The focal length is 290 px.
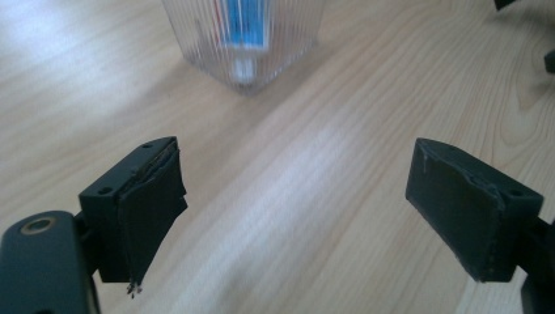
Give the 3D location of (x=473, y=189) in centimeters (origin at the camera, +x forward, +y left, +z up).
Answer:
(7.3, -5.1, -0.8)

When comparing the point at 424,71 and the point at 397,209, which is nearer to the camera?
the point at 397,209

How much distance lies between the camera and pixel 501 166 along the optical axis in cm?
19.4

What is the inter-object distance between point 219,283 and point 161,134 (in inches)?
4.44

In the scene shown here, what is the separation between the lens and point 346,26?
0.908 feet

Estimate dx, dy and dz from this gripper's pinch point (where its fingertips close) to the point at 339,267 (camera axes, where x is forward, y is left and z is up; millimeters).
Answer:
(46, -25, -59)

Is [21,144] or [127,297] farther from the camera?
[21,144]

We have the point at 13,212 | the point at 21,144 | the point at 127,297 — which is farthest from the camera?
the point at 21,144

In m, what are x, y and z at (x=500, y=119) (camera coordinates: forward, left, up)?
(0.217, -0.172, 0.029)

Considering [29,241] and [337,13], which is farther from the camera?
[337,13]

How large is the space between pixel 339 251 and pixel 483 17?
0.294 m

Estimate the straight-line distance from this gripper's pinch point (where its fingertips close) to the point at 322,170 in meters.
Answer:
0.082

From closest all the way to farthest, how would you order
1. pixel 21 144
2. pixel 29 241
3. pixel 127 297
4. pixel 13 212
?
1. pixel 29 241
2. pixel 127 297
3. pixel 13 212
4. pixel 21 144

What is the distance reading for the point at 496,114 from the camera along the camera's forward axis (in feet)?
0.720

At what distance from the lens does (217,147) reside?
19.9 cm

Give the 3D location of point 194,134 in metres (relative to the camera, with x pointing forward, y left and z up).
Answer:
(0.205, 0.060, 0.017)

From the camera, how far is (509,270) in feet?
0.232

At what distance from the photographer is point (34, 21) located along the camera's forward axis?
27.5 cm

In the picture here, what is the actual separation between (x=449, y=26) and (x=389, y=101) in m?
0.131

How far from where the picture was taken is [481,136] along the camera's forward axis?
20.7 cm

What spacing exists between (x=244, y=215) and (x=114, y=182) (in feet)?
0.353

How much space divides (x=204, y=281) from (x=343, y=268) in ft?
0.250

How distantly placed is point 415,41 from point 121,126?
10.51 inches

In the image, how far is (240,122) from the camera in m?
0.212

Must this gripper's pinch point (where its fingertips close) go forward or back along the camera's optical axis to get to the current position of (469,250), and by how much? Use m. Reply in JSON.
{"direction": "back", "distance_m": 0.036}

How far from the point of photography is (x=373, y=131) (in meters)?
0.208

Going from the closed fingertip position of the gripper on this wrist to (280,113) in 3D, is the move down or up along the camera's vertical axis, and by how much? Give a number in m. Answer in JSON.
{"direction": "up", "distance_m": 0.036}
